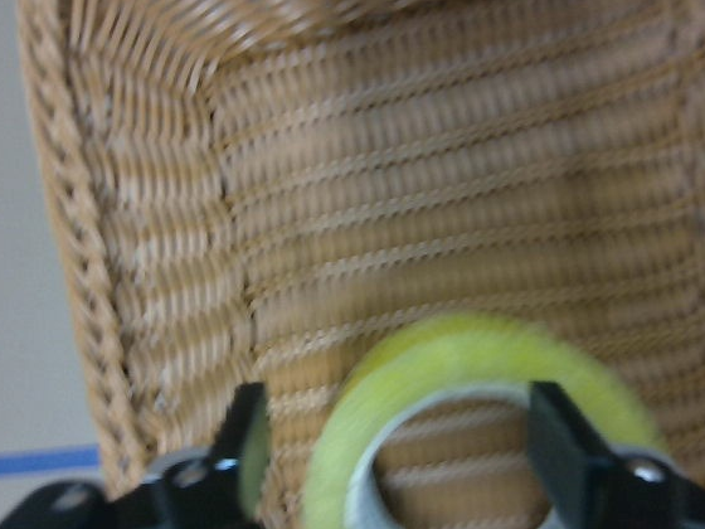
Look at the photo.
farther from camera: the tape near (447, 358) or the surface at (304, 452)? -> the surface at (304, 452)
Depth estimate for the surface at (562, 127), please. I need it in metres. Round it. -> ~0.21 metres
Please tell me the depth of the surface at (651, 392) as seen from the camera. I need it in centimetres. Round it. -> ~21 centimetres
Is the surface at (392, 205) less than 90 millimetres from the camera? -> no
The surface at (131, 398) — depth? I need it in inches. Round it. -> ~7 inches
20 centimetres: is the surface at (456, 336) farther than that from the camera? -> no
